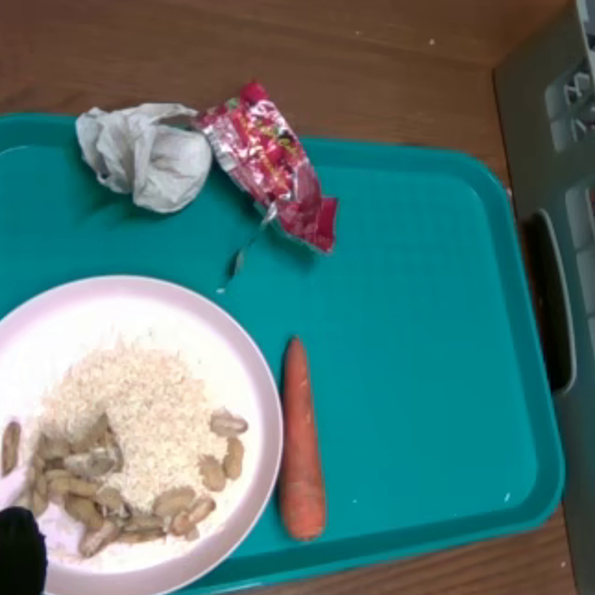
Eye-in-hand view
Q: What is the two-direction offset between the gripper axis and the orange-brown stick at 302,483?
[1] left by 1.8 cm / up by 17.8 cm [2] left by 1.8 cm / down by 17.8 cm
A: 2
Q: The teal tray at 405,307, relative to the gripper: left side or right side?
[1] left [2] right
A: 2
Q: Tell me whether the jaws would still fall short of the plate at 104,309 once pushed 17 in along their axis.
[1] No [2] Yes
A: 1
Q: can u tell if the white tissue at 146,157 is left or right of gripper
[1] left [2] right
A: 1
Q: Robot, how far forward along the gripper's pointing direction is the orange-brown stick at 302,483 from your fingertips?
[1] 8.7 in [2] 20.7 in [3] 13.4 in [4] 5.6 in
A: 1
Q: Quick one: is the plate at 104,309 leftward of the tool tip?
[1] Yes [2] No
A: 1
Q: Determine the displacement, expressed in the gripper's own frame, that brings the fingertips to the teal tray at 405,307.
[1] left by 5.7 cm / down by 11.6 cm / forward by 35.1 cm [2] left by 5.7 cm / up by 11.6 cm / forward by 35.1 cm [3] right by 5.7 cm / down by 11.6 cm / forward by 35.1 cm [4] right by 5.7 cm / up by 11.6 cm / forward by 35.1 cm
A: 3
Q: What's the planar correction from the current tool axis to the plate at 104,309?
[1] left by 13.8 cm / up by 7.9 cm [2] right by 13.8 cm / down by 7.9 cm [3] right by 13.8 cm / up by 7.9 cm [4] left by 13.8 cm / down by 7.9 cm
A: 4
